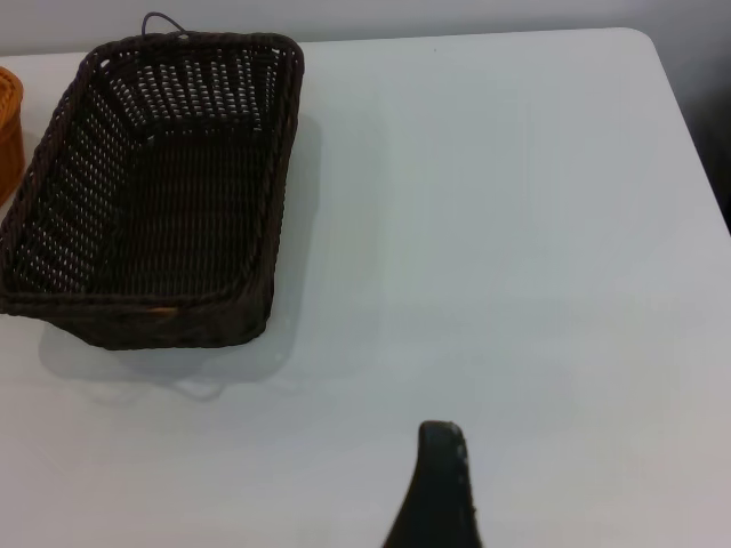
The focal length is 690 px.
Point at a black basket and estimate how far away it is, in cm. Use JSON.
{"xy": [154, 194], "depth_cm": 62.0}
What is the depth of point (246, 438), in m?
0.495
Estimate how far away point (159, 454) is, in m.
0.491
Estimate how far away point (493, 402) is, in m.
0.501
